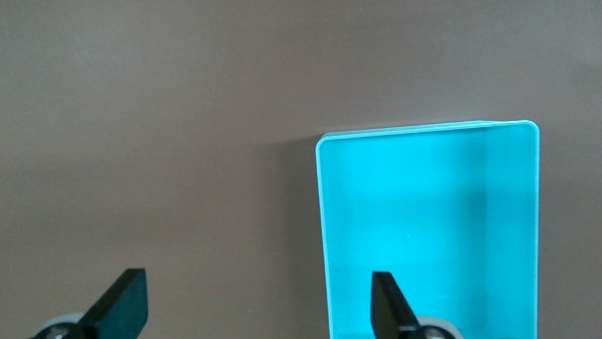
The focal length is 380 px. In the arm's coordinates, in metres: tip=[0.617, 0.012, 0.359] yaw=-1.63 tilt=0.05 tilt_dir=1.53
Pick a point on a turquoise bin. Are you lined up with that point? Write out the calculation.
Turquoise bin: at (431, 203)
Spot straight below the gripper: (290, 153)
Error right in the picture ≈ 0.192 m
Error up in the picture ≈ -0.072 m
Picture right, in the arm's axes = (cos(yaw), sin(yaw)) = (cos(-1.63), sin(-1.63)) = (-0.059, -0.998)
Picture up, in the arm's axes = (-sin(yaw), cos(yaw)) = (0.998, -0.059)
Move = error right × picture right + error up × picture up = 0.192 × (-0.059, -0.998) + (-0.072) × (0.998, -0.059) = (-0.083, -0.187) m
Target = tip + move = (0.617, 0.012) + (-0.083, -0.187) = (0.534, -0.175) m
Distance to move = √((-0.083)² + (-0.187)²) = 0.205 m
Lined up (within 0.02 m)? 0.205 ≥ 0.02, so no
